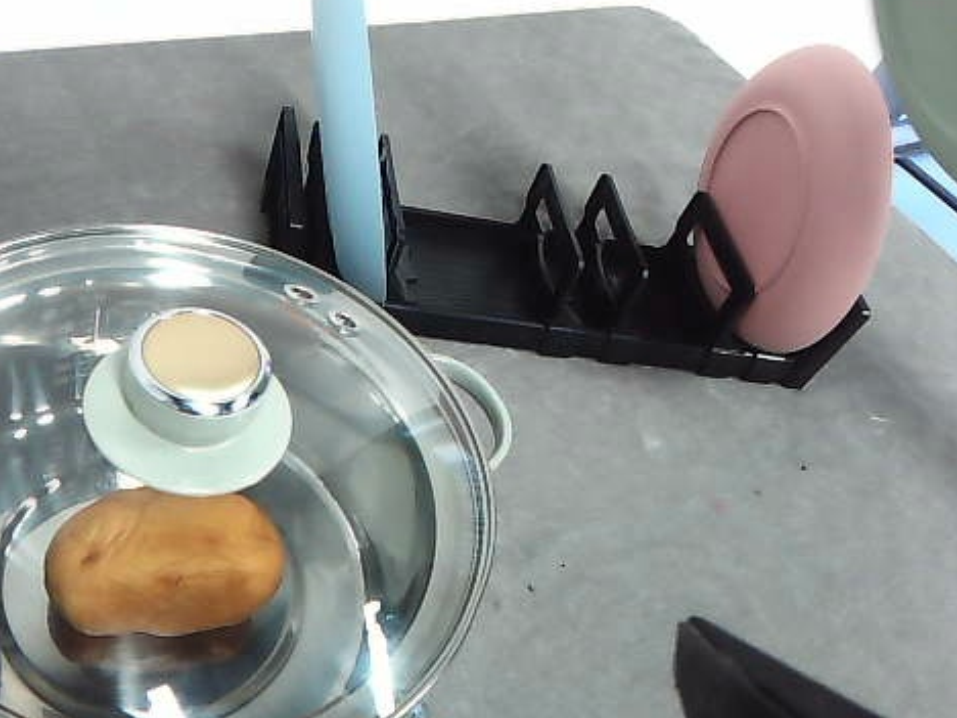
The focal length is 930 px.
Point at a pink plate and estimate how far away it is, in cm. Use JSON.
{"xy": [796, 191], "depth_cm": 57.4}
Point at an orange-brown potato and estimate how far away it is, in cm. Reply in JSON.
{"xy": [164, 561], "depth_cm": 35.9}
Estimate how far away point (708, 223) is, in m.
0.668
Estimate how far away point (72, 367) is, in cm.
41.1
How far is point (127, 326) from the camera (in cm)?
41.5
